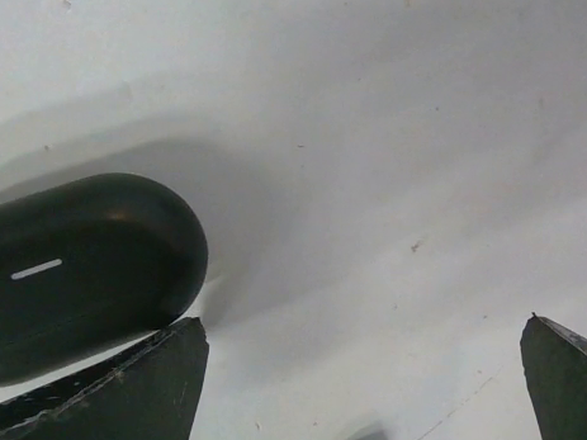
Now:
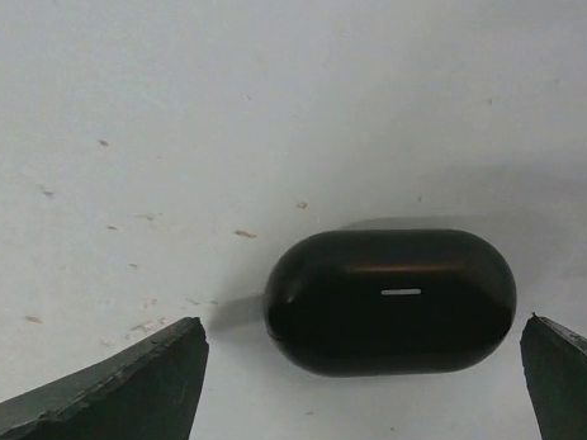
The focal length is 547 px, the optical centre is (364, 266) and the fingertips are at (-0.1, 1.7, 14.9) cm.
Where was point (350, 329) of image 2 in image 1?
[8, 326]
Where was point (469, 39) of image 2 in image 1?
out of view
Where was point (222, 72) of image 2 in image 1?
out of view
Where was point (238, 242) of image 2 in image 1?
out of view
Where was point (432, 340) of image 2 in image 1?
[113, 302]
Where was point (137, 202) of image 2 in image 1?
out of view
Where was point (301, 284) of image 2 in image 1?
out of view
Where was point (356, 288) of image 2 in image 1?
out of view
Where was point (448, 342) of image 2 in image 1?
[132, 298]
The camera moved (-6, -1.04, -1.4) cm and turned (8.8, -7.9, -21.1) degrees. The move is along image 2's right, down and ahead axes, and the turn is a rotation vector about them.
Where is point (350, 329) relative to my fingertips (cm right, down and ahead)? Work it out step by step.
Same point in image 1: (8, 326)
Lens distortion: small
With the camera's turn undone = (8, 326) rotated by (-8.8, 7.9, 21.1) degrees = (90, 291)
Shift in x = 90 - 350 = -260 px
Pixels from centre = 90 - 364 = -274 px
Depth = (focal length * move right - pixels from centre * move ahead) / shift = (547 * (-6) - (-274) * (-1.4)) / (-260) = (-3282 - 383.6) / (-260) = -3665.6 / (-260) = 14.1 cm
Right of the camera = (x - centre x) * depth / focal length = (350 - 364) * 14.1 / 547 = -0.4 cm
Down from the camera = (y - centre y) * depth / focal length = (329 - 266) * 14.1 / 547 = 1.6 cm
From the fingertips = (right, down, depth) - fingertips = (-0.4, 1.6, 14.1) - (-0.1, 1.7, 14.9) = (-0.3, -0.1, -0.8) cm
Would closing now pinch that exact spot? yes
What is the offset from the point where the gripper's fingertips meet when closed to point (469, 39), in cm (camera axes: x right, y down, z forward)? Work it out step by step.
Same point in image 1: out of view, so can't triangulate
Depth by eye ~ 14.2 cm
Right of the camera = (x - centre x) * depth / focal length = (469 - 364) * 14.2 / 547 = 2.7 cm
Down from the camera = (y - centre y) * depth / focal length = (39 - 266) * 14.2 / 547 = -5.9 cm
From the fingertips = (right, down, depth) - fingertips = (2.7, -5.9, 14.2) - (-0.1, 1.7, 14.9) = (2.8, -7.6, -0.7) cm
Would closing now pinch that exact spot? no
